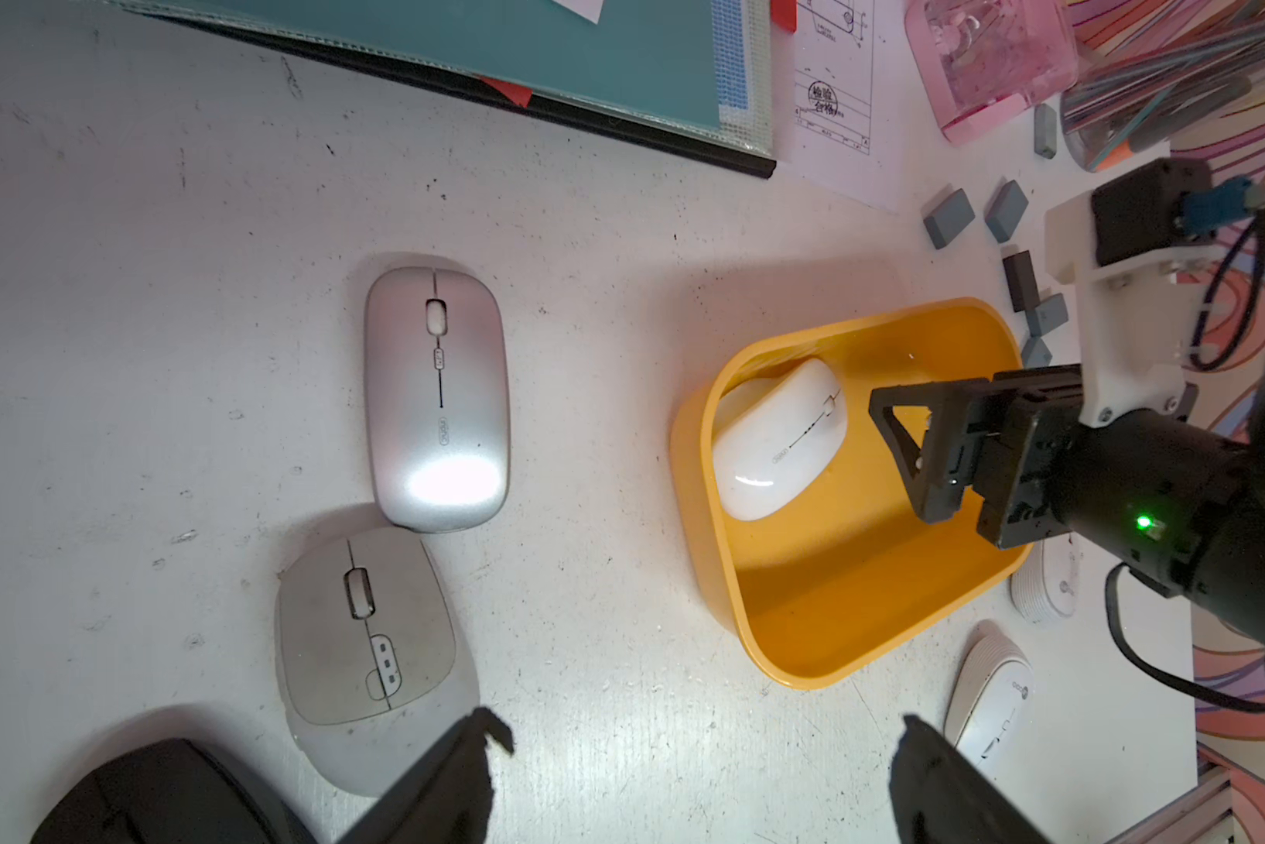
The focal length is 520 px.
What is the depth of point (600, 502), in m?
0.277
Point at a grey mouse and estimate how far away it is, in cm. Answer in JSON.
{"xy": [432, 334], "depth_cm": 22.5}
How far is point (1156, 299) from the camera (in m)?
0.214
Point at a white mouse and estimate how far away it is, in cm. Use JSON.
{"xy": [375, 672], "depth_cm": 19.9}
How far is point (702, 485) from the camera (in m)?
0.242
